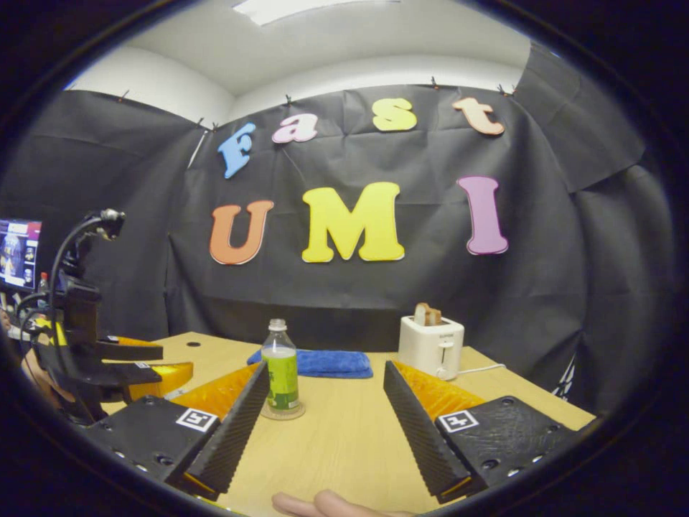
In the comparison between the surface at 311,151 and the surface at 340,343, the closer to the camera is the surface at 340,343.
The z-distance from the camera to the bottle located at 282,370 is 0.345 m.
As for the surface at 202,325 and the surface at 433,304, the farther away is the surface at 202,325.
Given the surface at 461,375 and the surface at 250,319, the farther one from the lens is the surface at 250,319.
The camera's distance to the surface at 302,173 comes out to 0.959 m.
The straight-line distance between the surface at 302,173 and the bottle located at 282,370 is 0.899 m.
